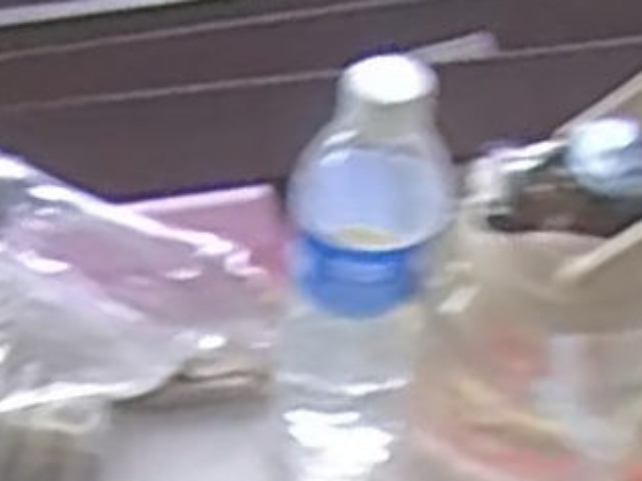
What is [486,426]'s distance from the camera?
2.235ft

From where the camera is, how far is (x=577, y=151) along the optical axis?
2.072 ft

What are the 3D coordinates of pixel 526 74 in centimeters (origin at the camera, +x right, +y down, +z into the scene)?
(12.4, -10.1, 97.6)

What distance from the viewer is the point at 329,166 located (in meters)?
0.68

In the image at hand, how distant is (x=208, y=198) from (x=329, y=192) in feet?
0.61

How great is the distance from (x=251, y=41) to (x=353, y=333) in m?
0.25

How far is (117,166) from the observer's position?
0.95 meters

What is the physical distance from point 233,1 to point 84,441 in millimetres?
381

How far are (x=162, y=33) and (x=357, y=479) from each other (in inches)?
12.65

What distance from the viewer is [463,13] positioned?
1019 mm

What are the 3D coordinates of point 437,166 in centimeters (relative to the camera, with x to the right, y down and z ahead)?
(5.0, -3.2, 69.1)

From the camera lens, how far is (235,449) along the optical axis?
0.78 meters

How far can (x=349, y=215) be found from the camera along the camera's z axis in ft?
2.29

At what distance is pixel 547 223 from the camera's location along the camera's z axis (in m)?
0.61

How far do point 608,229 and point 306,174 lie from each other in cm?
14.5

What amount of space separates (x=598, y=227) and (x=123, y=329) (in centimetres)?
26.8

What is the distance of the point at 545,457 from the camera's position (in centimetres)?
69.4

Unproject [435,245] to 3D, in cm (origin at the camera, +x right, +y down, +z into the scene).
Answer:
(4.7, 0.2, 66.7)
